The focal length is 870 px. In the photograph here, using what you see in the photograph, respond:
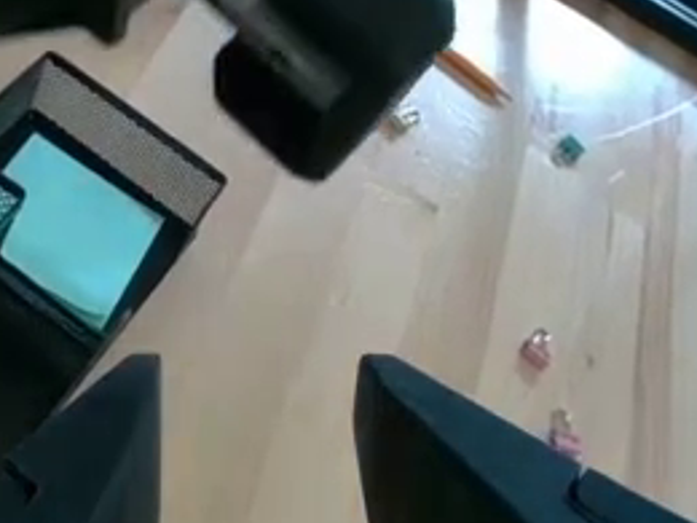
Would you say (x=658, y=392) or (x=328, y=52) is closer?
(x=328, y=52)

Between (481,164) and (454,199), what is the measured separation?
43mm

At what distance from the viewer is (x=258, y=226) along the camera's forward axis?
1.530ft

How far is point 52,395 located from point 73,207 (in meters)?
0.094

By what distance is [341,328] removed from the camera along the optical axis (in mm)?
461

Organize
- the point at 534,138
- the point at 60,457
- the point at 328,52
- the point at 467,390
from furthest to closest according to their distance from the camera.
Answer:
1. the point at 534,138
2. the point at 467,390
3. the point at 328,52
4. the point at 60,457

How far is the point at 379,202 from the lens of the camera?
522 mm

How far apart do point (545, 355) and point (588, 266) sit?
8.8 centimetres

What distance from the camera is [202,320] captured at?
419 mm

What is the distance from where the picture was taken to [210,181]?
0.415 metres

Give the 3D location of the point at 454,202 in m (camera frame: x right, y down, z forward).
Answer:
(0.061, -0.036, 0.555)

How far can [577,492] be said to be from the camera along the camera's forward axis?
0.239 feet

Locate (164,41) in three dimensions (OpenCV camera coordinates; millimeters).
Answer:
(-108, -130, 499)

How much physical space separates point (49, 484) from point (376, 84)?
4.72 inches

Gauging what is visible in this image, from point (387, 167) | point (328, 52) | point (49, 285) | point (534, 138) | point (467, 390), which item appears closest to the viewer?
point (328, 52)

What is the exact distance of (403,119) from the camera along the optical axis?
22.46 inches

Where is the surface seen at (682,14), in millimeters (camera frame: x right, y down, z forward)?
(269, -205, 786)

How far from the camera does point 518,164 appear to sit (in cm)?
60.5

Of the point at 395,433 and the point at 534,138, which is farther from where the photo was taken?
the point at 534,138

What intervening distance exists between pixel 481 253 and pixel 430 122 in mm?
96

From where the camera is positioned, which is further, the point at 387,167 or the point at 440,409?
the point at 387,167

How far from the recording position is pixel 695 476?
541mm

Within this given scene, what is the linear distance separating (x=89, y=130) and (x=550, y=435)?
294 millimetres
